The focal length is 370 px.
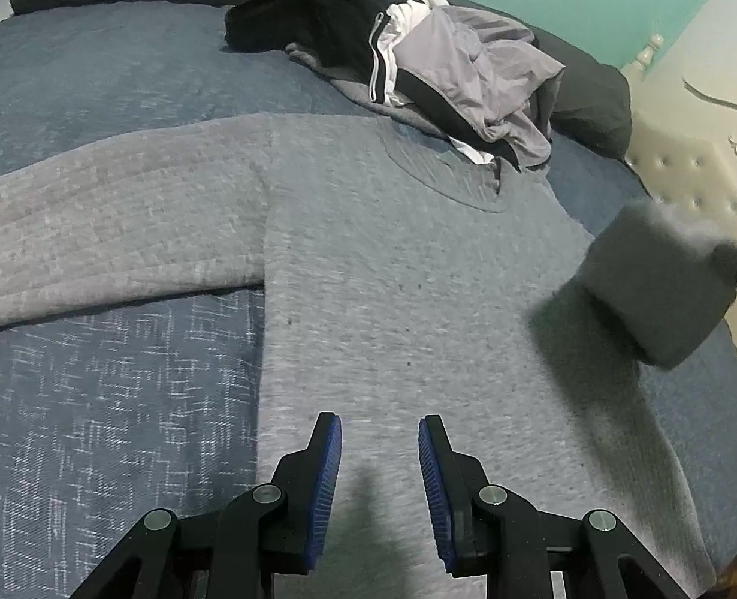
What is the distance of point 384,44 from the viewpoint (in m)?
0.437

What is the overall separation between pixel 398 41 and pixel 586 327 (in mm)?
457

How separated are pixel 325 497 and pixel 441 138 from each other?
50.2 cm

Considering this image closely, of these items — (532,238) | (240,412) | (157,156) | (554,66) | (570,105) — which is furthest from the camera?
(570,105)

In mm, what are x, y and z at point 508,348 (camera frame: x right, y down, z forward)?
(115, 39, 289)

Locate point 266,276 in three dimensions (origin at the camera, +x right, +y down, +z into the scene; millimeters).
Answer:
(-61, -14, 217)

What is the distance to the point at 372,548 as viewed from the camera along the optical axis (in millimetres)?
162

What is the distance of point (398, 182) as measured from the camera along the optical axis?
13.77 inches

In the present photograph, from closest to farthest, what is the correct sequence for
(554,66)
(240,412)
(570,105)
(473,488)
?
1. (473,488)
2. (240,412)
3. (554,66)
4. (570,105)

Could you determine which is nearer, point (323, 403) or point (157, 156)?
point (323, 403)

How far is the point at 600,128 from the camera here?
2.641 feet

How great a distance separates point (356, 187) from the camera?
1.042 ft

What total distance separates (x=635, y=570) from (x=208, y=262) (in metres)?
0.236

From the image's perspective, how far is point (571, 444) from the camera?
0.852 ft

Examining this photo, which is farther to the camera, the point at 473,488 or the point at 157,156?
the point at 157,156

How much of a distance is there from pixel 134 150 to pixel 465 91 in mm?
421

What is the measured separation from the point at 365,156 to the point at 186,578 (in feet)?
1.187

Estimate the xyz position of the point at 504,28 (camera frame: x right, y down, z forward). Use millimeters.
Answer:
(288, -601, 613)

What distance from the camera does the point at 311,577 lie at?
0.465ft

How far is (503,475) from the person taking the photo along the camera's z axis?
21.8 centimetres

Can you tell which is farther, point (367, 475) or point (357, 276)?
point (357, 276)

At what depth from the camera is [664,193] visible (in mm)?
833

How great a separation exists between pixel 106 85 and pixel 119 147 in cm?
19.8
